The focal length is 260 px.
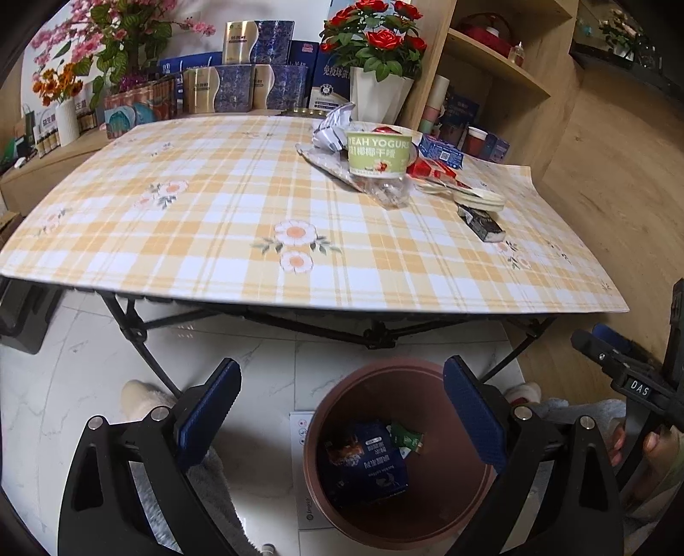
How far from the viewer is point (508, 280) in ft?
0.844

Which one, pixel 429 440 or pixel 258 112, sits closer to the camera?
pixel 429 440

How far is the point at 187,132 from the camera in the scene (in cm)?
40.4

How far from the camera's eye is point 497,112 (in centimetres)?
72.7

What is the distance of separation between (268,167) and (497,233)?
0.318 meters

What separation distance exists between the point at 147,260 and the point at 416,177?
0.388m

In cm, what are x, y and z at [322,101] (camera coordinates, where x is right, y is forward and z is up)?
(-6.0, 74.9, 63.0)

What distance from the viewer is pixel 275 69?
0.603 m

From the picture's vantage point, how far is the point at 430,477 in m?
0.339

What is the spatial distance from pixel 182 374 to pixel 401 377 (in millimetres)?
546

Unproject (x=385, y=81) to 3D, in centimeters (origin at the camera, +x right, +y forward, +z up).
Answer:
(11.5, 51.1, 50.9)

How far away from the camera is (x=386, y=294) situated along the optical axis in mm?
204

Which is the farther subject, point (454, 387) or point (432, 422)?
point (432, 422)

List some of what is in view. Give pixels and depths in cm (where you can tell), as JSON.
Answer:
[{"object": "black carton", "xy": [480, 223], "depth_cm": 29.8}, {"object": "green yogurt cup", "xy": [378, 152], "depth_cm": 26.4}, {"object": "dark blue packet", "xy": [367, 461], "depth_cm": 39.1}, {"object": "wooden shelf", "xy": [505, 64]}, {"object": "brown trash bin", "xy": [337, 517]}, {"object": "green wrapper", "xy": [408, 438], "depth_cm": 40.9}]

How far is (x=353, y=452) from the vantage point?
40.3 centimetres

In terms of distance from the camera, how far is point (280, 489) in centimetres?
43.5

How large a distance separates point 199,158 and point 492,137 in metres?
0.913

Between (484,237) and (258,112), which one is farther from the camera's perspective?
(258,112)
